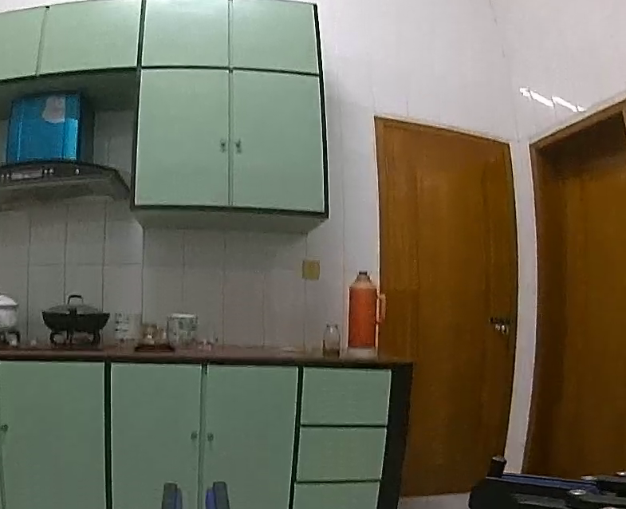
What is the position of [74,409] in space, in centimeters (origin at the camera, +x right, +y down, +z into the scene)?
(-88.7, 56.6, 160.5)

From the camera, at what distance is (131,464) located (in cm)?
162.5

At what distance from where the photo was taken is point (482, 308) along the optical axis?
8.578ft

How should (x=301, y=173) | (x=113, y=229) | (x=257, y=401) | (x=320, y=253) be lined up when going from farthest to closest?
(x=320, y=253)
(x=113, y=229)
(x=301, y=173)
(x=257, y=401)

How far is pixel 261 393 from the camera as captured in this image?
5.788 ft

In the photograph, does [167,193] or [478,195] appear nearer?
[167,193]

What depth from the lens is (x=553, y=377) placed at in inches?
98.87

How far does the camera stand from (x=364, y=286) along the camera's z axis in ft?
6.704

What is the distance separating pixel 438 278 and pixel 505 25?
1.818 meters

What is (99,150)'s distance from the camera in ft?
7.424

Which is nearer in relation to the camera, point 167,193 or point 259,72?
point 167,193

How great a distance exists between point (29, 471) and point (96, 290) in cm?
93.0

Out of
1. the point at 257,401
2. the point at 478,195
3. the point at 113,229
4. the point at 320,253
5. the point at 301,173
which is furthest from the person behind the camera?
the point at 478,195

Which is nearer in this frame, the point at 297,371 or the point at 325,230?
the point at 297,371

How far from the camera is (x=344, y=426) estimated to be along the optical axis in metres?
1.819

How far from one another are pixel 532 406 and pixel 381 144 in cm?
162.9

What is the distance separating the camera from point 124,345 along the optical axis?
1.799 metres

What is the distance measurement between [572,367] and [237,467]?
1919 mm

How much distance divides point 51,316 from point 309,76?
1.509m

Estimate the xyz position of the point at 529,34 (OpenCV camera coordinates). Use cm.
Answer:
(139.1, -140.6, 261.0)

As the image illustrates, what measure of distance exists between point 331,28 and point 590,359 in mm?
2233

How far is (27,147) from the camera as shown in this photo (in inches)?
75.20

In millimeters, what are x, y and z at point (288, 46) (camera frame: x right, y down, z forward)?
(-61, -939, 2069)
